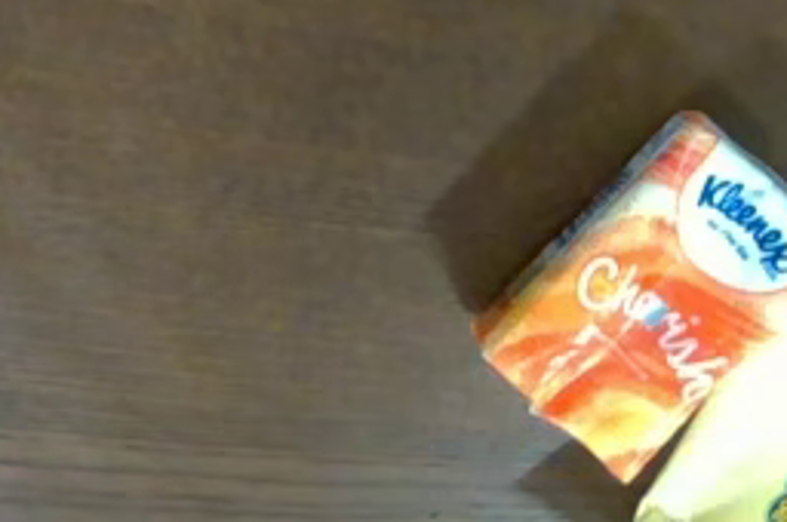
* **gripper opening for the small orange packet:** 0.05 metres
